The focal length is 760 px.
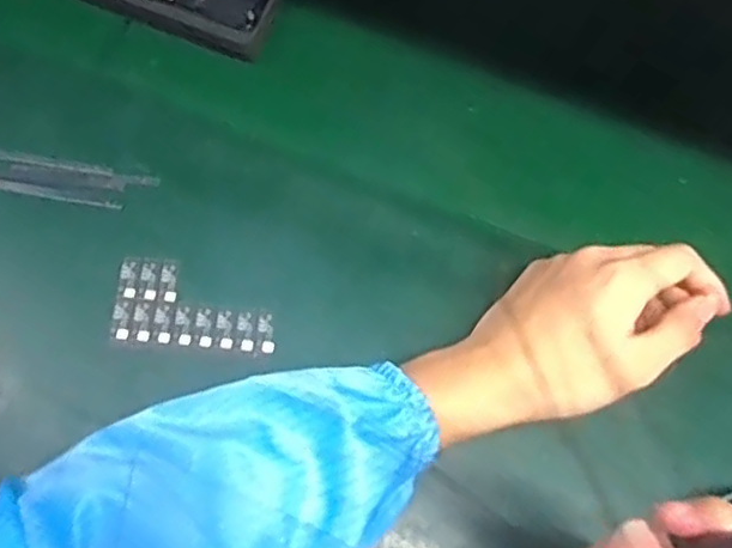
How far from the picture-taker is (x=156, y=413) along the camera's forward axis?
1.208 ft

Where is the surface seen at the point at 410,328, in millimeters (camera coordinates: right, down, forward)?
(24, 30, 441)

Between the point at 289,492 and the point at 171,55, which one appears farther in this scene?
the point at 171,55

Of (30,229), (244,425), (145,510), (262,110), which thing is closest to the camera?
(145,510)

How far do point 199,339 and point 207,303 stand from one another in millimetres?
22

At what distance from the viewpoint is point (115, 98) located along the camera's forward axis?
0.484 m

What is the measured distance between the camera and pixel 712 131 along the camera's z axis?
609 millimetres

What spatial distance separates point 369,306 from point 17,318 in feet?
0.676

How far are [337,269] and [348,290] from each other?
0.015m

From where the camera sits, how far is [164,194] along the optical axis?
0.461 meters

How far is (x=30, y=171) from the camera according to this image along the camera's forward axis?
0.455m

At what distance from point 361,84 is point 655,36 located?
26.7 centimetres

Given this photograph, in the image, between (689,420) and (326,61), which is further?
(326,61)

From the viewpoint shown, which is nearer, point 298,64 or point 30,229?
point 30,229

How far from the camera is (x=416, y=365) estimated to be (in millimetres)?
420

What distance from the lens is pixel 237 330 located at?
439 millimetres

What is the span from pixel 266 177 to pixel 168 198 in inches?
2.49

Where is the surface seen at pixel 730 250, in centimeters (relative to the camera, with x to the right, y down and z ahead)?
(22.6, -1.6, 50.0)

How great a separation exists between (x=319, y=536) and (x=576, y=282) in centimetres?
18.6

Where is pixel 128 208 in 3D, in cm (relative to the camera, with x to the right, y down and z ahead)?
(-14.9, -4.1, 45.6)

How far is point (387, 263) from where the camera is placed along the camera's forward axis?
1.505 ft

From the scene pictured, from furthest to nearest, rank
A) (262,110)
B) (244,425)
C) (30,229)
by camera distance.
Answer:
(262,110) → (30,229) → (244,425)

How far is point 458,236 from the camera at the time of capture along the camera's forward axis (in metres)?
0.469
